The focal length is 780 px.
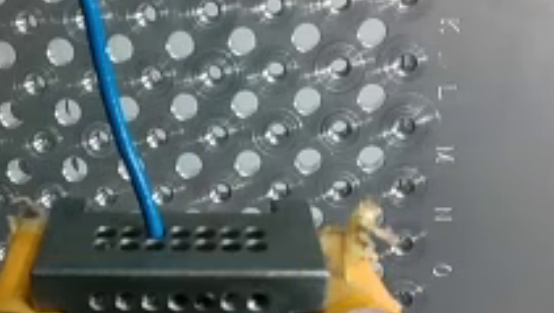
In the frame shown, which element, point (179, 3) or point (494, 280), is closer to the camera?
point (179, 3)

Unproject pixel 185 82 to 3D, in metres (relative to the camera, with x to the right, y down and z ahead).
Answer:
(-0.030, -0.024, 0.258)

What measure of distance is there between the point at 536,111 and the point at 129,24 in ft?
0.430

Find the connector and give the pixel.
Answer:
[174,240]

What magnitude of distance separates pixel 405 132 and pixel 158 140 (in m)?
0.081

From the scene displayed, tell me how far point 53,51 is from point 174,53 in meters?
0.041

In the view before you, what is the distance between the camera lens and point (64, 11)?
253 millimetres

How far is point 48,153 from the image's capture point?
265 millimetres

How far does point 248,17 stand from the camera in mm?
253

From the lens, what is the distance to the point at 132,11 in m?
0.253

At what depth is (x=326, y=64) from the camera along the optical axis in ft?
0.841

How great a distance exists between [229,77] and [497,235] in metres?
0.102

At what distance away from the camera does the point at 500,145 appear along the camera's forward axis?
0.860 feet

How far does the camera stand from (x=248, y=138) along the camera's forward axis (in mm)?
263

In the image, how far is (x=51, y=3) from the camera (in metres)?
0.252

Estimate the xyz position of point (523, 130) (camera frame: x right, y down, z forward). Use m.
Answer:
(0.077, -0.008, 0.261)
